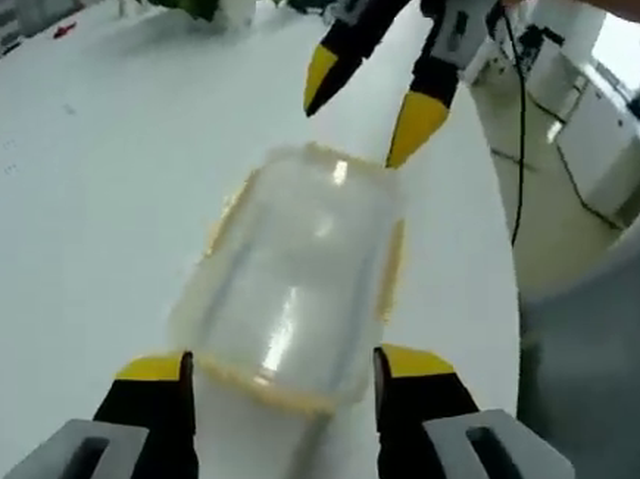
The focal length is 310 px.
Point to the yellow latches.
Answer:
(395, 272)

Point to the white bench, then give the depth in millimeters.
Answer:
(41, 221), 220 millimeters

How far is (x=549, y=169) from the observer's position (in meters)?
1.985

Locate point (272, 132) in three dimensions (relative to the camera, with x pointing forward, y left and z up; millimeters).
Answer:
(345, 54, 124)

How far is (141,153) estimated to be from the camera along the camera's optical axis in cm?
29.2

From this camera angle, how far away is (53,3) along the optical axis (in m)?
1.104

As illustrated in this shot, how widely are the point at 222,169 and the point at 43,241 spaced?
202 mm

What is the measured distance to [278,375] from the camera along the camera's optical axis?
0.206m

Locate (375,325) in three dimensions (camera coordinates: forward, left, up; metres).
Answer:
(0.241, -0.045, -0.069)

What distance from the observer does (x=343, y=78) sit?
0.613 feet

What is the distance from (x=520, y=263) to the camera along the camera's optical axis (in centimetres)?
140.6

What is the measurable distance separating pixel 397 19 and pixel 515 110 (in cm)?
242.2

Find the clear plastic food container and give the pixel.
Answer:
(299,285)

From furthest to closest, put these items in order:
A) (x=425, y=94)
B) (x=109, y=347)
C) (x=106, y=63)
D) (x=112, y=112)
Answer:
1. (x=106, y=63)
2. (x=112, y=112)
3. (x=109, y=347)
4. (x=425, y=94)

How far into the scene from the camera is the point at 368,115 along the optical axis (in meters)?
0.405

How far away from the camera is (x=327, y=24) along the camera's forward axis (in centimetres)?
61.2

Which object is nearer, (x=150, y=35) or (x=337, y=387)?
(x=337, y=387)

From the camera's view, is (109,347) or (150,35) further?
(150,35)

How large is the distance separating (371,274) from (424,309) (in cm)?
5.7

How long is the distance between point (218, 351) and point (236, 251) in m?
0.086
